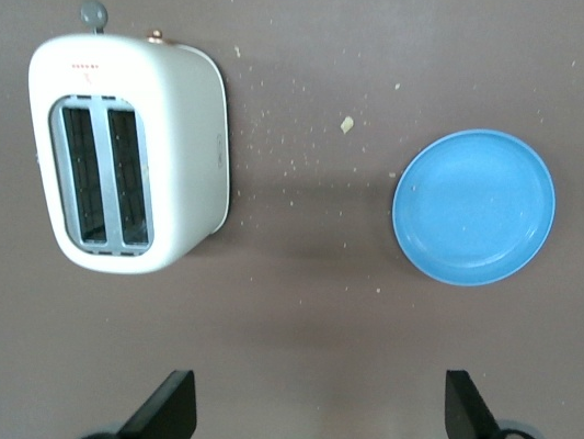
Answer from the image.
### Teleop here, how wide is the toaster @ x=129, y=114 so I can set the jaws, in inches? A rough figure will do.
7 inches.

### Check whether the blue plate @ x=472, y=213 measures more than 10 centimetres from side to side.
Yes.

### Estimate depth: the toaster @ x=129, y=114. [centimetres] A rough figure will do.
40 centimetres.

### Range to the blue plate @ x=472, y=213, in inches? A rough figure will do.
21 inches.

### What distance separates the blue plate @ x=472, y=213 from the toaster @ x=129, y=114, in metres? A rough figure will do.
0.40 metres.

